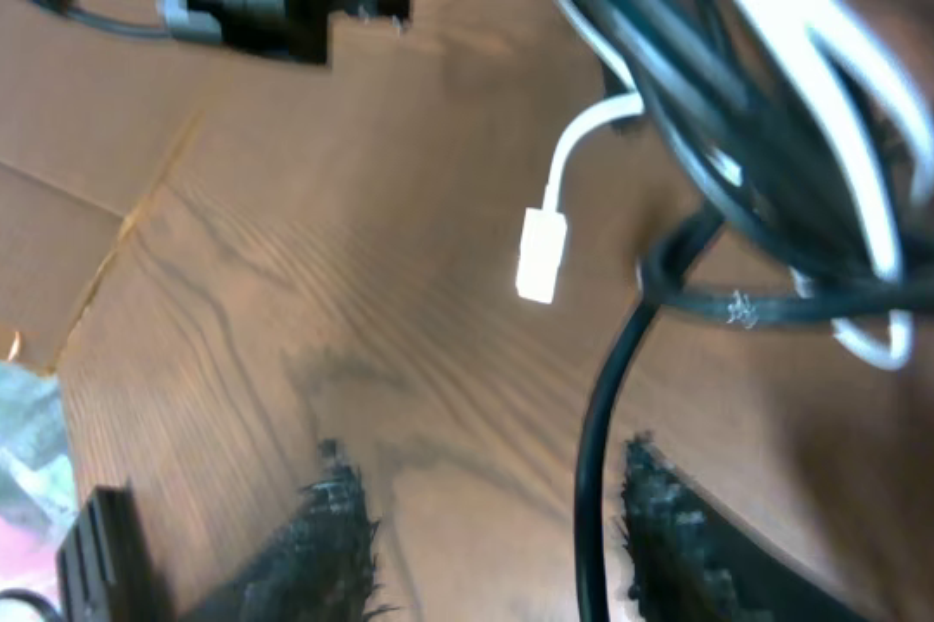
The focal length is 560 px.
How far does the camera sit from the white plug at [549, 239]? Use a full sentence.
Answer:
The estimated depth of the white plug at [549, 239] from the camera is 24.2 centimeters.
Test item: indicate whether the white plug at [549, 239] is located left or right of the gripper. Use a full sentence.
Answer:
The white plug at [549, 239] is positioned to the gripper's right.
